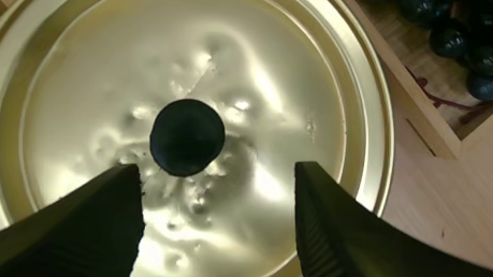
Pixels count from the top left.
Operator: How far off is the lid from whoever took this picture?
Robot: 17.4 cm.
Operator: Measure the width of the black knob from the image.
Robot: 3.0 cm.
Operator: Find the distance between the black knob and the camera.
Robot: 14.4 cm.
